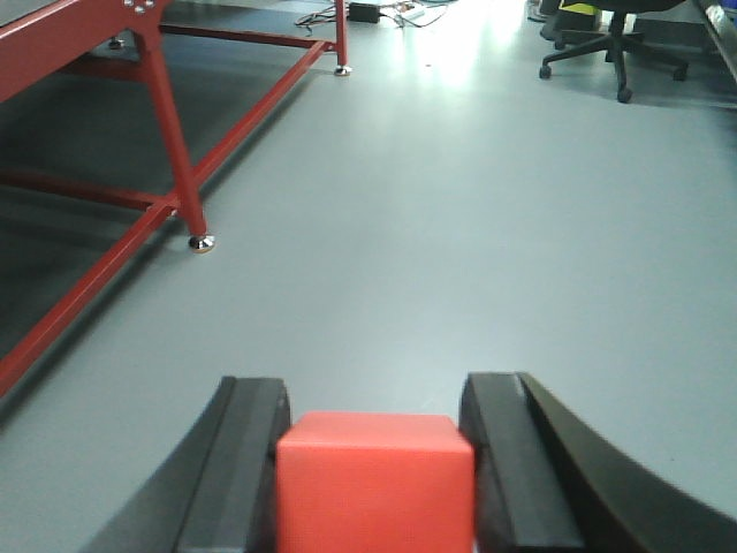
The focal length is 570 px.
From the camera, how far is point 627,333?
149.2 centimetres

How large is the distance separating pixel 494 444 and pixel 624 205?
6.584ft

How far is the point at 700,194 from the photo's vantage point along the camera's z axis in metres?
1.948

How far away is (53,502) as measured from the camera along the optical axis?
983 millimetres

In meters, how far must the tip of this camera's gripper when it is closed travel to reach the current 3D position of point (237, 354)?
1.153

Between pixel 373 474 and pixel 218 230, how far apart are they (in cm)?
153.5

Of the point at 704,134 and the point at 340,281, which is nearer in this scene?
the point at 340,281

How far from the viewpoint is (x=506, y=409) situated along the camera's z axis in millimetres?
99

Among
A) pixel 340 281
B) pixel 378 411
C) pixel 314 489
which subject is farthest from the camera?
pixel 340 281

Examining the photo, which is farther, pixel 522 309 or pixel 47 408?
pixel 522 309

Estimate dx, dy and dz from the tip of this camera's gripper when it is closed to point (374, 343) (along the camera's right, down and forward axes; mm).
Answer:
(12, 165, 1133)

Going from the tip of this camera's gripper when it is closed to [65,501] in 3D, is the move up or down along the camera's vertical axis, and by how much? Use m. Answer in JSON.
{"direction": "down", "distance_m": 0.395}

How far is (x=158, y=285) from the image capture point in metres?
1.383

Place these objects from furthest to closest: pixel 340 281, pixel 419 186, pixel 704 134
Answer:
pixel 704 134, pixel 419 186, pixel 340 281

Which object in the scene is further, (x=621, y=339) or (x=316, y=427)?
(x=621, y=339)

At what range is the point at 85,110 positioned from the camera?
2.143 metres

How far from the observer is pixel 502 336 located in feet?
4.868

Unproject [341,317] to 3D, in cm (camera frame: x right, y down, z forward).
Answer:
(-6.4, 14.3, 131.6)

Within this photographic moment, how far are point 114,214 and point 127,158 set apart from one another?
1.107 ft

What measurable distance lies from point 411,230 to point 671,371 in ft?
2.422

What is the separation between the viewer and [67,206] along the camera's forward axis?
1655mm

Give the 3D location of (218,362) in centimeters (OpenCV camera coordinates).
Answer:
(-31.9, 22.6, 120.5)

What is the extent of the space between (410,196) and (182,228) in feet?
2.208

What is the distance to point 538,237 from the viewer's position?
1792mm

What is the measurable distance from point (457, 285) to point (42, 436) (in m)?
0.938

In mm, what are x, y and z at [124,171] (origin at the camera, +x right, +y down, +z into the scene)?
(-781, -270, 1831)

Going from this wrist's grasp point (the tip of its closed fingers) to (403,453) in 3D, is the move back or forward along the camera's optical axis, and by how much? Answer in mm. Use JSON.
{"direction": "back", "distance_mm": 28}
